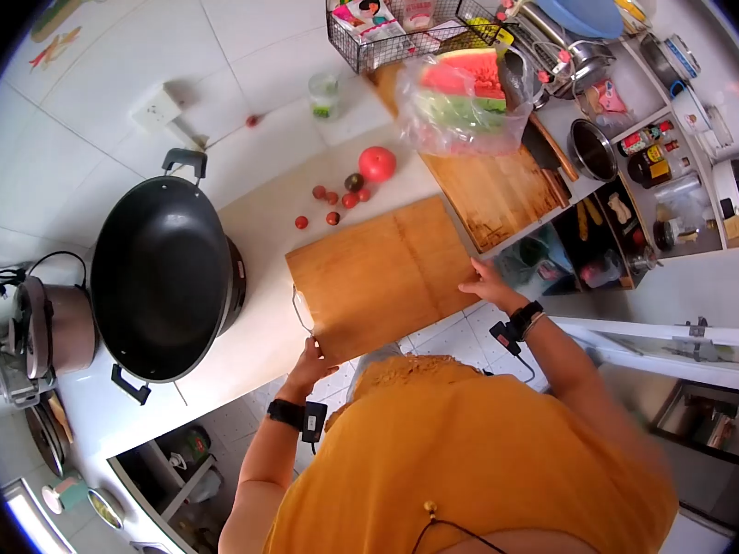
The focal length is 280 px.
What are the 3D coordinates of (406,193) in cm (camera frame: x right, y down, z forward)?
(8.0, -18.1, 59.3)

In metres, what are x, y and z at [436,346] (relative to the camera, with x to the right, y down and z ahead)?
(0.322, 0.331, 1.307)

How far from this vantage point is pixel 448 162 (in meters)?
0.60

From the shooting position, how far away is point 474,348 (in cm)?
131.0

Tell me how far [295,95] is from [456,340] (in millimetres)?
1214

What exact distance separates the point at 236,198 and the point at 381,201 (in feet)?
1.15

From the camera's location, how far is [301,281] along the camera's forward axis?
22.21 inches

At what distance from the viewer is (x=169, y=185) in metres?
0.39

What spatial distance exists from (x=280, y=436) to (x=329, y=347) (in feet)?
0.67

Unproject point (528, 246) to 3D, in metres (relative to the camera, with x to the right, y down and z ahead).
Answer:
(0.706, -0.142, 1.114)

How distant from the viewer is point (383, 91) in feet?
2.04

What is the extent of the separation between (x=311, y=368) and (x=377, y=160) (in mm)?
421

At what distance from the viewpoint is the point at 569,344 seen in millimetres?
339

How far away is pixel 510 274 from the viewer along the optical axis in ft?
3.87

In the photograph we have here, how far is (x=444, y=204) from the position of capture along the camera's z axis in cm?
59.5

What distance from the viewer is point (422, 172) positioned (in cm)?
60.6

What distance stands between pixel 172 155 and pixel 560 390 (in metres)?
0.73

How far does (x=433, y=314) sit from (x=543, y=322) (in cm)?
22.8
